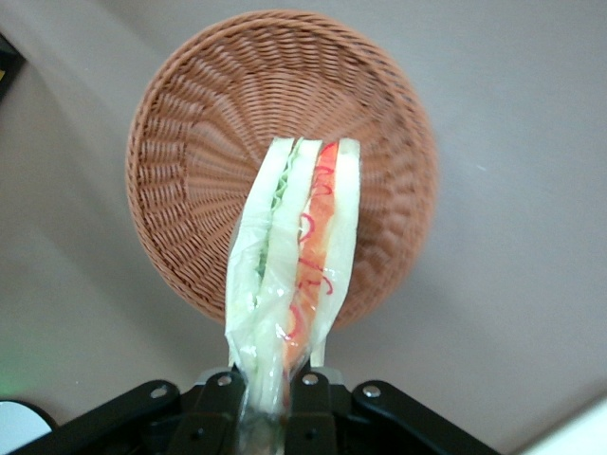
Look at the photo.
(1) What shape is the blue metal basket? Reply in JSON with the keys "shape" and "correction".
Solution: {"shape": "round", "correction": "The basket is brown and woven, not blue metal."}
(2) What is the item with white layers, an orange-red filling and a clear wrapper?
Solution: A wrapped sandwich
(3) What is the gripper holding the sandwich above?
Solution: A round woven basket
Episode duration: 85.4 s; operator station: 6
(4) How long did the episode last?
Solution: The episode lasted 85.4 seconds.
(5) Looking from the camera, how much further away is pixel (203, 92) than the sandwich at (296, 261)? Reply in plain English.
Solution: The depth of pixel (203, 92) exceeds that of the sandwich at (296, 261) by 9 inches.
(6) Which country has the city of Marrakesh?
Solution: Marrakesh is in Morocco.
